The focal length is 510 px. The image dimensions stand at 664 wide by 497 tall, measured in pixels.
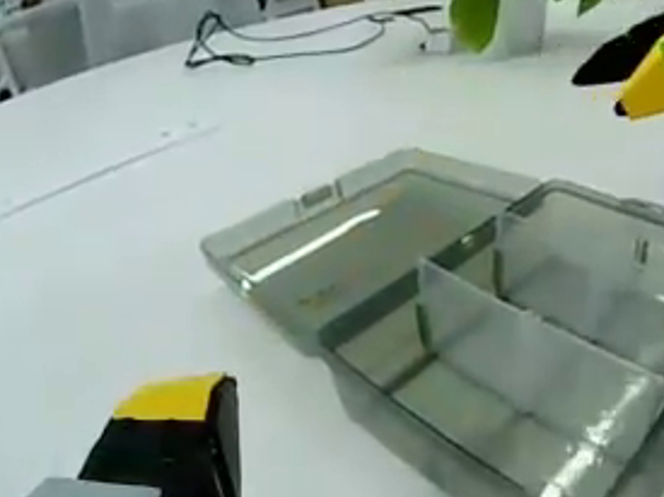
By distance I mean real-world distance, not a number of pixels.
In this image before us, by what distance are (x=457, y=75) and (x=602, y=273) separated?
0.410 meters

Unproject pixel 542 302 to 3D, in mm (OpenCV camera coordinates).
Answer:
(105, 30, 243)

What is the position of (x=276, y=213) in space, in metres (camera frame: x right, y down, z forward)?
(-0.033, -0.020, 0.302)

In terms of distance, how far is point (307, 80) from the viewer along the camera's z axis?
2.114ft

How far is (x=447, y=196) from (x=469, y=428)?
152mm

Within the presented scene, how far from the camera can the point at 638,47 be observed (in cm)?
16.8

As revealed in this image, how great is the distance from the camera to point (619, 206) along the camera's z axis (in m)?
0.226

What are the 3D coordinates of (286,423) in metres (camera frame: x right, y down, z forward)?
(-0.024, 0.075, 0.214)

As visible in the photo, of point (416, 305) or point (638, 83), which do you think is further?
point (416, 305)

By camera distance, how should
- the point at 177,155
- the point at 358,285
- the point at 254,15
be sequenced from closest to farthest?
1. the point at 358,285
2. the point at 177,155
3. the point at 254,15

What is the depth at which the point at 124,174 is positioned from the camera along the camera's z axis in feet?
1.528

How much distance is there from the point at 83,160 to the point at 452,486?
1.624 ft

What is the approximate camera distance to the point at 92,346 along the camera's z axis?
270 millimetres

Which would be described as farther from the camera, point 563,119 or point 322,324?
point 563,119

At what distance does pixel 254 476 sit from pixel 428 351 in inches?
3.87

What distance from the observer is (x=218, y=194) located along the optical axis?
404mm

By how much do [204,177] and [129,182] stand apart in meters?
0.081

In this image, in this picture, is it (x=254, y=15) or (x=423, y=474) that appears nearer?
(x=423, y=474)

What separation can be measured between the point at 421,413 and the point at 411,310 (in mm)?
45

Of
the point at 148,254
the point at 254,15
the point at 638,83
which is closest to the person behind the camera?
the point at 638,83

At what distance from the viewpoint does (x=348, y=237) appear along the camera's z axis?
10.94 inches

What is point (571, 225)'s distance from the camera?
0.253 m

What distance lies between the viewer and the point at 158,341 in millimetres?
269
